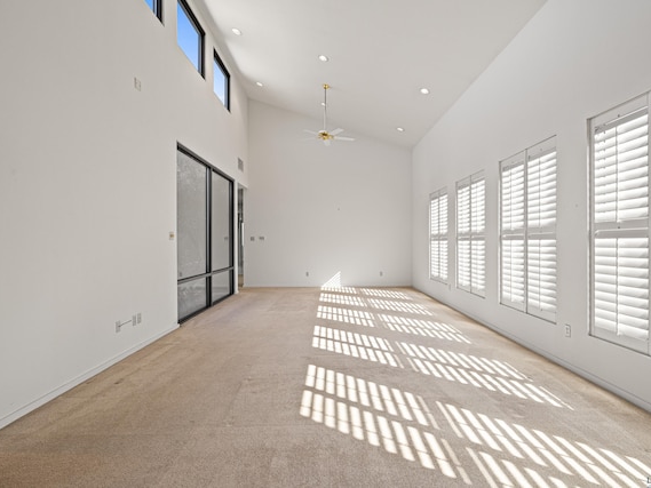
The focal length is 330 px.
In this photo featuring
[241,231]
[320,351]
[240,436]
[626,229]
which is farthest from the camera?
[241,231]

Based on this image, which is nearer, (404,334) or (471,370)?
(471,370)

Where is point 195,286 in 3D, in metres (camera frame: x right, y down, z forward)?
(-2.18, 0.71, 5.67)

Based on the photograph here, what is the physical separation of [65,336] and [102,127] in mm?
1905

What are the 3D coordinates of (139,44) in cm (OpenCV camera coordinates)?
(-210, -226, 383)

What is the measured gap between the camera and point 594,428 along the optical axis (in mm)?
2082

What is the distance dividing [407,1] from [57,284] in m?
4.53

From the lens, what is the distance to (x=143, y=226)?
3927 mm

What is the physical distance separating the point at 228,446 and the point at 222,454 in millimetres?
75

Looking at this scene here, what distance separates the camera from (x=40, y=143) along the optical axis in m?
2.51

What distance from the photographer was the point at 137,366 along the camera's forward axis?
3.32m

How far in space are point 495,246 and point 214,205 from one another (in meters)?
4.89

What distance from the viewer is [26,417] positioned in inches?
91.8

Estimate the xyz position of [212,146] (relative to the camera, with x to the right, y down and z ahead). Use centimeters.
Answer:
(-208, -179, 621)

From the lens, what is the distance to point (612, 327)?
2.59 metres

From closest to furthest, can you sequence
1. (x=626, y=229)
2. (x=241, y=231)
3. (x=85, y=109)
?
1. (x=626, y=229)
2. (x=85, y=109)
3. (x=241, y=231)

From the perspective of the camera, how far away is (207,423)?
2210 mm

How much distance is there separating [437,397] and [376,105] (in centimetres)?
603

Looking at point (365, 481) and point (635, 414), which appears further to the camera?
point (635, 414)

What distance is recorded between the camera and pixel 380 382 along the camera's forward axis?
9.33 feet

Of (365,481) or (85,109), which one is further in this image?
(85,109)

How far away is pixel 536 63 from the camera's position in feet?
11.6

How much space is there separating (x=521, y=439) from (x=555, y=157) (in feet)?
8.64
